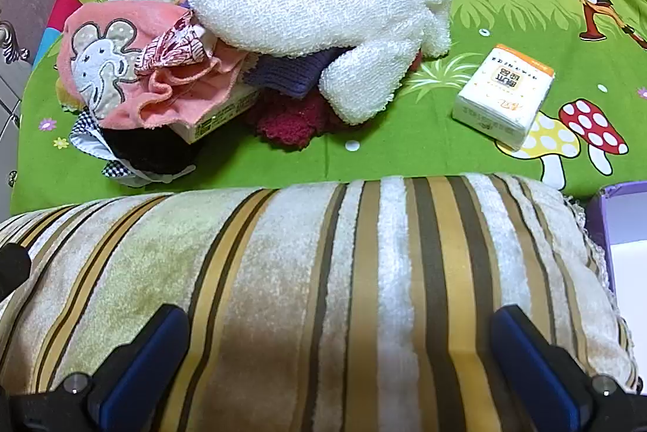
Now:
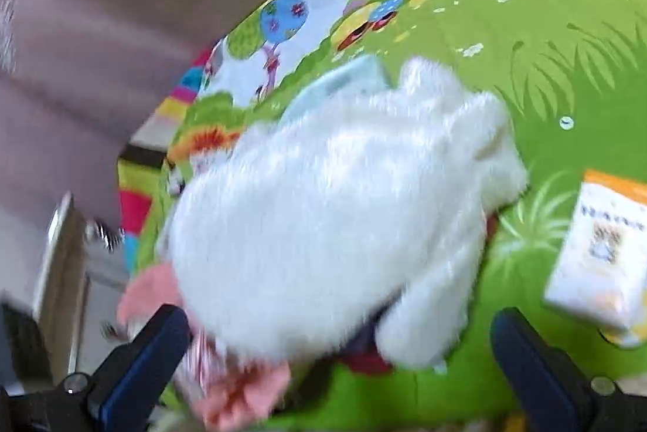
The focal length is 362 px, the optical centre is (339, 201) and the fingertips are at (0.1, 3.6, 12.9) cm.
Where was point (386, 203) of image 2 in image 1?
out of view
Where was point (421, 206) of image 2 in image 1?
out of view
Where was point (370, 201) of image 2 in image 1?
out of view
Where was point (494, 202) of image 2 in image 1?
[425, 45]
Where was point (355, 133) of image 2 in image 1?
out of view
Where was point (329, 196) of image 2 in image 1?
out of view
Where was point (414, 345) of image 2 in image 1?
[357, 86]
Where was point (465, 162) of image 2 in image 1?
out of view
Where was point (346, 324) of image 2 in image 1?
[313, 40]
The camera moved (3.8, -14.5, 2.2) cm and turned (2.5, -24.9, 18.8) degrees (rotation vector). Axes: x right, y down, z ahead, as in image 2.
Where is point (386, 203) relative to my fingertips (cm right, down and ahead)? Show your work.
In image 1: out of view, so can't triangulate
Estimated depth ≈ 17.0 cm
Right of the camera = (x - centre x) * depth / focal length = (386 - 339) * 17.0 / 362 = 2.2 cm
Down from the camera = (y - centre y) * depth / focal length = (203 - 201) * 17.0 / 362 = 0.1 cm
Offset = (right, down, depth) - fingertips = (2.2, 0.1, 17.0) - (0.1, 3.6, 12.9) = (2.1, -3.5, 4.1) cm
Would the fingertips close on that exact spot? no
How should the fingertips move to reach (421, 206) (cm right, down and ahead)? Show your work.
In image 1: out of view, so can't triangulate
Estimated depth ≈ 17.0 cm
Right of the camera = (x - centre x) * depth / focal length = (421 - 339) * 17.0 / 362 = 3.9 cm
Down from the camera = (y - centre y) * depth / focal length = (206 - 201) * 17.0 / 362 = 0.2 cm
Offset = (right, down, depth) - fingertips = (3.9, 0.2, 17.0) - (0.1, 3.6, 12.9) = (3.8, -3.4, 4.1) cm
Would the fingertips close on that exact spot? no
